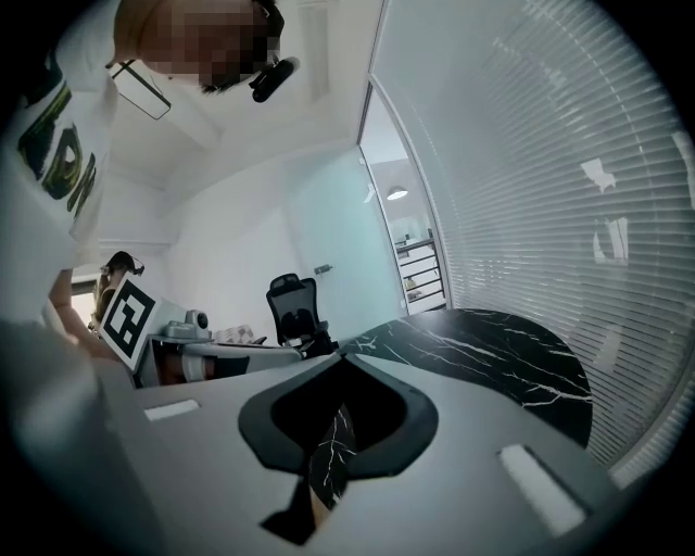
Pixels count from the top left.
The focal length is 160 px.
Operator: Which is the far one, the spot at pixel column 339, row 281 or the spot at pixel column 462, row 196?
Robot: spot at pixel column 339, row 281
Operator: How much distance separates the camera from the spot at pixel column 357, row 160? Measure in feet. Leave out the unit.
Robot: 5.5
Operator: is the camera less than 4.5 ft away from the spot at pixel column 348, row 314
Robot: No
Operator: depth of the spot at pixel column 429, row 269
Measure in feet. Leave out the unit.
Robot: 6.9
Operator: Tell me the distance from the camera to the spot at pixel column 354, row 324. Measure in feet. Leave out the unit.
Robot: 5.9
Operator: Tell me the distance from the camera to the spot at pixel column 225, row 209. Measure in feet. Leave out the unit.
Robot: 5.5
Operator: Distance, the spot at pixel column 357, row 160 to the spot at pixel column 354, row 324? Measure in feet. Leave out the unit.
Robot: 6.2
